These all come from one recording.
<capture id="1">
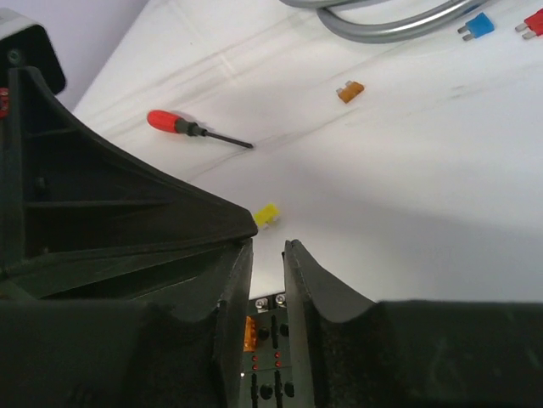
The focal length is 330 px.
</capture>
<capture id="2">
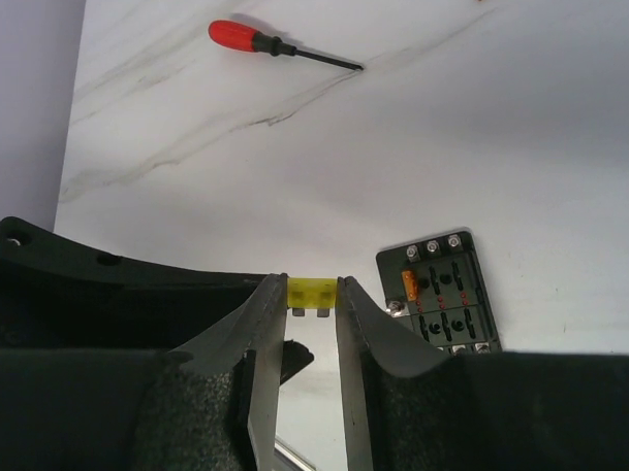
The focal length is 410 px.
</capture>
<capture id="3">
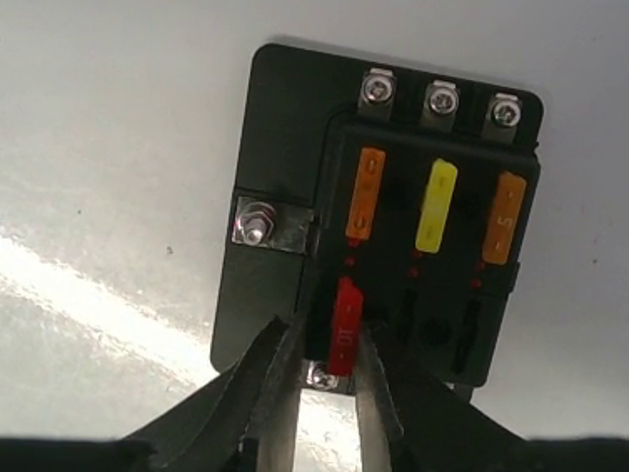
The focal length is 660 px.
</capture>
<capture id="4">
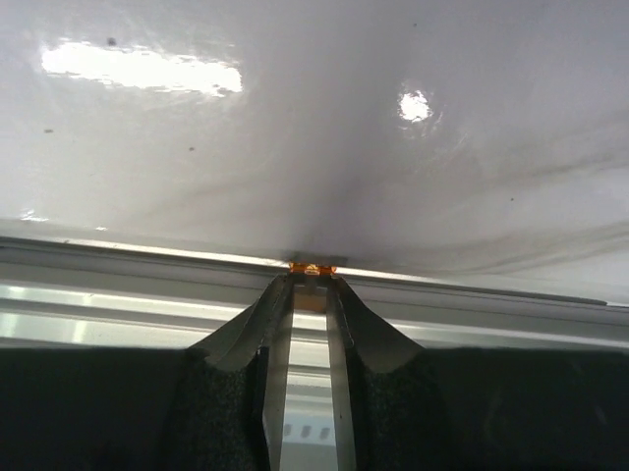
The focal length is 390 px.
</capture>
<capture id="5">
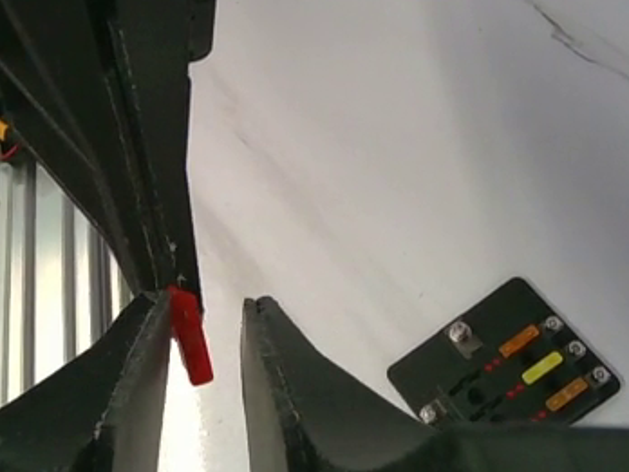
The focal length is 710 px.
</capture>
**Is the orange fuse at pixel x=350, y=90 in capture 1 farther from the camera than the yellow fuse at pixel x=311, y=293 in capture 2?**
yes

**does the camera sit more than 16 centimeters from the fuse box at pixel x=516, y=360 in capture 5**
yes

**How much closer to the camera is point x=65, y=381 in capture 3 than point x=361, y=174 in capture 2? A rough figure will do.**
13 centimeters

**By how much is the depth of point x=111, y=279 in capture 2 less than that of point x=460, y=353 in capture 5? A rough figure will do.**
20 centimeters

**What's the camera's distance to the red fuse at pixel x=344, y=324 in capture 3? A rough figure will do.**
14 centimeters

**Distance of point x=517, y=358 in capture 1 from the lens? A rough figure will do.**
3 centimeters

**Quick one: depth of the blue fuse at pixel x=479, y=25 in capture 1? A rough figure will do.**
24 centimeters

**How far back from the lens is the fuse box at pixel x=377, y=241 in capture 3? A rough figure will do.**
15 centimeters

